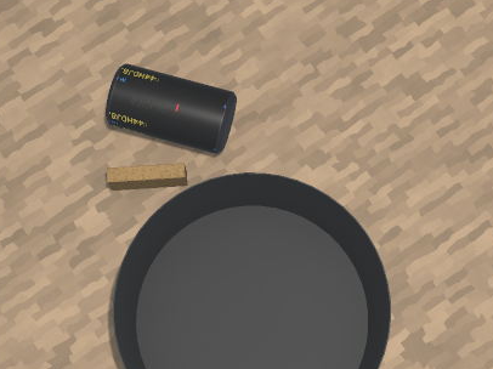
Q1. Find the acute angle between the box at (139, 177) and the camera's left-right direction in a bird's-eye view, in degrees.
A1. around 4°

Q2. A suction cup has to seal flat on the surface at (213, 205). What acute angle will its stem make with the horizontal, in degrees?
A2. around 5°

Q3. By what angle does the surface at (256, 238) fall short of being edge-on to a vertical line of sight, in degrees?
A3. around 90°

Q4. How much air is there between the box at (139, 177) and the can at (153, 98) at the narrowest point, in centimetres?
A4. around 2.0 cm

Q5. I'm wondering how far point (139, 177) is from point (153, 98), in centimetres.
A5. around 8.0 cm

